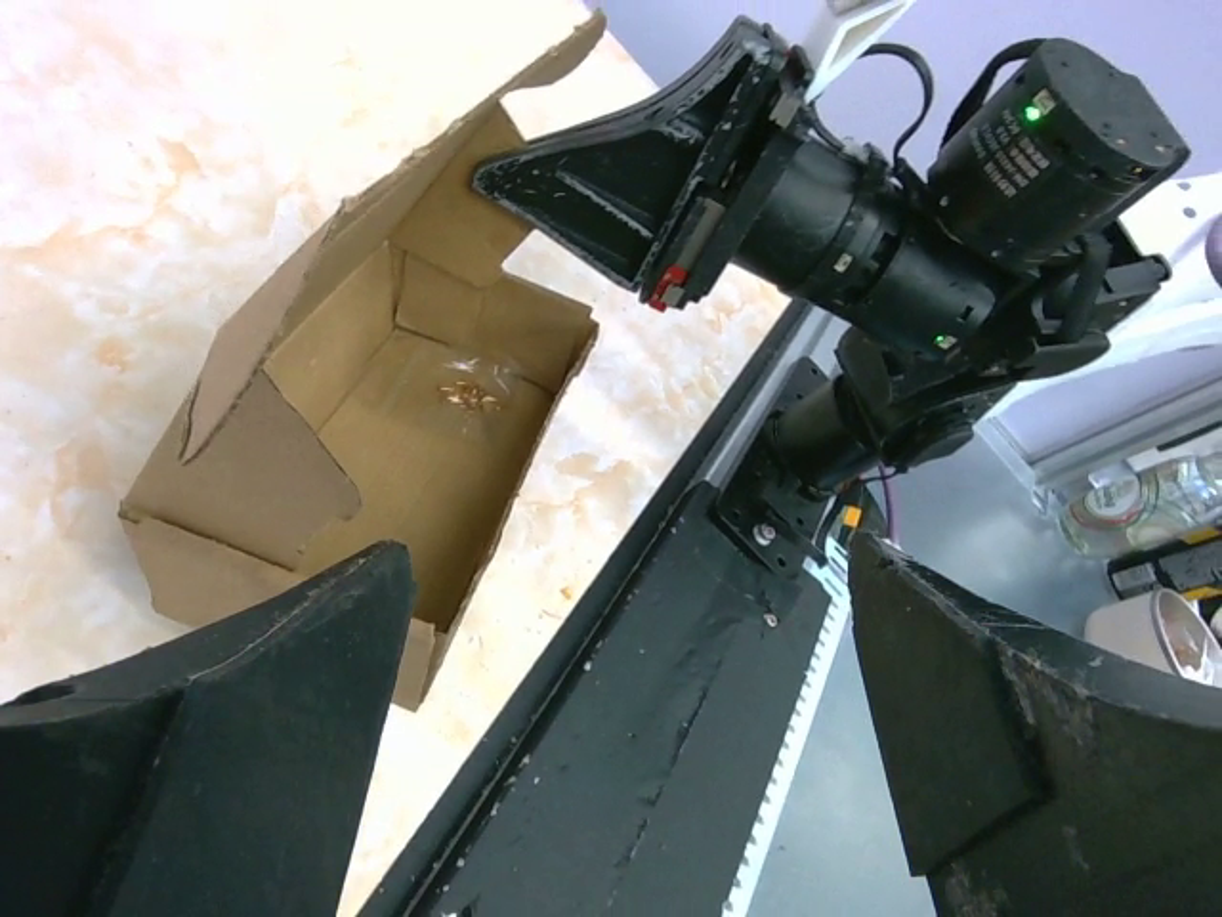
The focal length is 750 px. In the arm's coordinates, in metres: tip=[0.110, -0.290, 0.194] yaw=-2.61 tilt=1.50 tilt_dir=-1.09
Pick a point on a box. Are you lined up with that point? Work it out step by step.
Box: at (371, 402)
Going straight down, the gripper lands at: (345, 742)
Error right in the picture ≈ -0.022 m (measured parallel to the ground, though from here the point appears right of the landing spot)
Error up in the picture ≈ 0.146 m
Picture right, in the arm's axes = (cos(yaw), sin(yaw)) = (cos(-2.61), sin(-2.61)) = (-0.862, -0.507)
Picture up, in the arm's axes = (-sin(yaw), cos(yaw)) = (0.507, -0.862)
Move = error right × picture right + error up × picture up = -0.022 × (-0.862, -0.507) + 0.146 × (0.507, -0.862) = (0.093, -0.115) m
Goal = tip + move = (0.110, -0.290) + (0.093, -0.115) = (0.203, -0.405) m
Length of the move = √(0.093² + (-0.115)²) = 0.148 m
Lined up (within 0.02 m)? 0.148 ≥ 0.02, so no
